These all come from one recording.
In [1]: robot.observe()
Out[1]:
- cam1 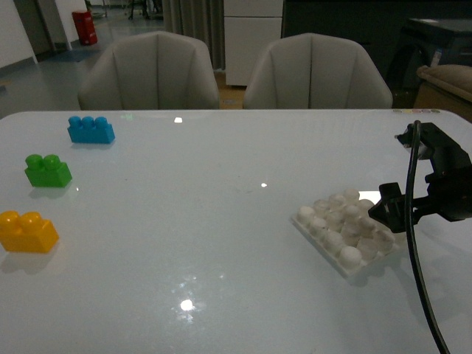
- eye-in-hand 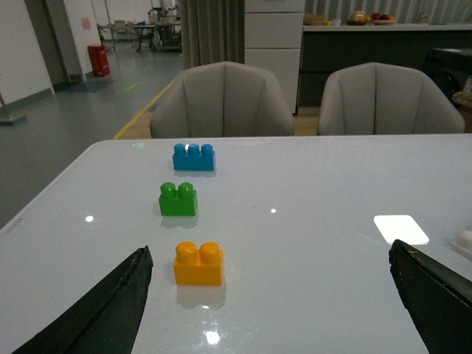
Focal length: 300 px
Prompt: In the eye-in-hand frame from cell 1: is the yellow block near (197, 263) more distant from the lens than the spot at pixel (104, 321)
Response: yes

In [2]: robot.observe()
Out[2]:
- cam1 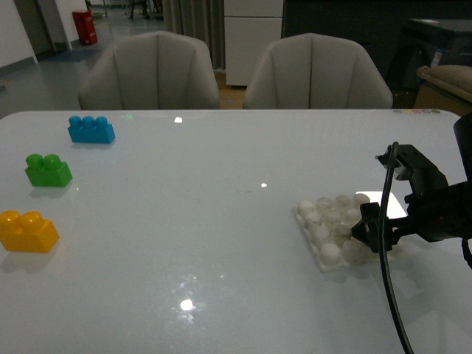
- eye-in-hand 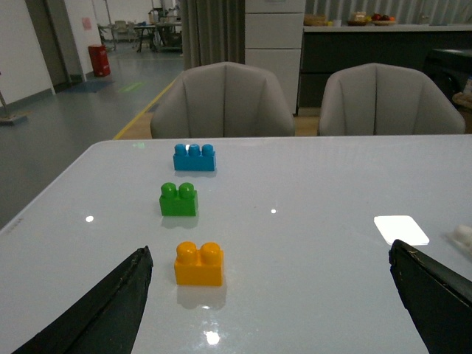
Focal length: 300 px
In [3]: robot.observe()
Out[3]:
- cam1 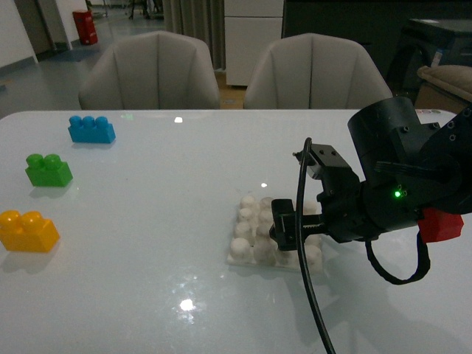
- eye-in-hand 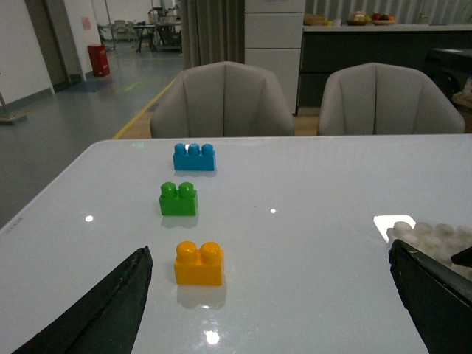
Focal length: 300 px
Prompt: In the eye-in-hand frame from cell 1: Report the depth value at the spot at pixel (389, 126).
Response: approximately 1.037 m

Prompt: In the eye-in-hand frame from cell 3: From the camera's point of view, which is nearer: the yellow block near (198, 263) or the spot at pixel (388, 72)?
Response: the yellow block near (198, 263)

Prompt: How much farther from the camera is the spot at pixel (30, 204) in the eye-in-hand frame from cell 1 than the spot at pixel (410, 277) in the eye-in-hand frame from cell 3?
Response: 0.507 m

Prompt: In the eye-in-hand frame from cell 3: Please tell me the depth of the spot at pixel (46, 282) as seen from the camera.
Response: approximately 0.421 m

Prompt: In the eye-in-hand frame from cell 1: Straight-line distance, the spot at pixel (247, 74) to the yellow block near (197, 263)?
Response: approximately 0.770 m

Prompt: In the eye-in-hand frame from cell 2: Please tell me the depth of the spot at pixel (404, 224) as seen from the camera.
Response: approximately 0.513 m

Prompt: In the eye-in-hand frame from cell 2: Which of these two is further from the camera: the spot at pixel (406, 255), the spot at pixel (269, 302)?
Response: the spot at pixel (269, 302)

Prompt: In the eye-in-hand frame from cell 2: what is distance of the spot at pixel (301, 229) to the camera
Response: approximately 0.510 m

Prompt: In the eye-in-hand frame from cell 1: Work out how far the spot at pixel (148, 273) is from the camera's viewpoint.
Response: approximately 0.098 m

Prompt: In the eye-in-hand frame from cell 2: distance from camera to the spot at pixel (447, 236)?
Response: approximately 0.478 m

